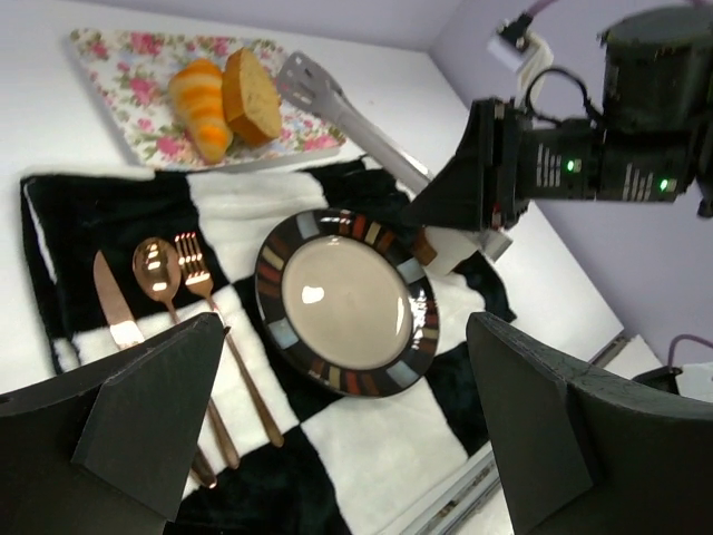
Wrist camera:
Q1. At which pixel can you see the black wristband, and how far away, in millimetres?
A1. This image doesn't seem to have a black wristband in it.

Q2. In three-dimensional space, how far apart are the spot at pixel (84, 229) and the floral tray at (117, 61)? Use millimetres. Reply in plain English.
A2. Just about 249 mm.

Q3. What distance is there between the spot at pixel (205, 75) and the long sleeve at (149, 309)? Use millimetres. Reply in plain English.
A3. I can't see the long sleeve here.

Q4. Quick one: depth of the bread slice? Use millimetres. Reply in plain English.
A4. That's 506 mm.

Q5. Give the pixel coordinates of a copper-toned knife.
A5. (113, 307)

